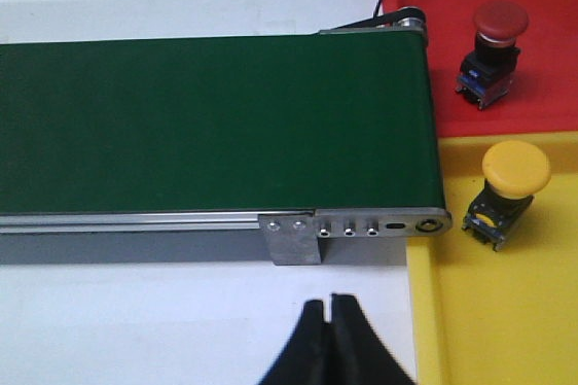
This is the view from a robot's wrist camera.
To protect a centred gripper from the yellow button at (515, 165), on which side should a bumper pad go, left or right?
right
Suppose the image is a map with north at the bottom. Is the yellow button at (515, 165) north of the red button at (499, 20)?
yes
If a waterline drawn on the image rose steadily from its bottom edge, which of the red button at (499, 20) or the yellow button at (515, 165) would it reach first?
the yellow button
